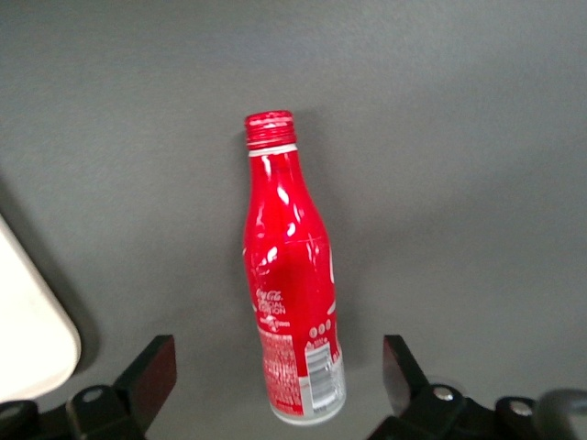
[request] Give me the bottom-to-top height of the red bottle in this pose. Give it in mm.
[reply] It stands 47mm high.
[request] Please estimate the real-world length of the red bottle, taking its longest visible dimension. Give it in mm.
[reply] It comes to about 186mm.
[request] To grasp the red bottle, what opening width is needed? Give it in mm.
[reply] About 48mm.
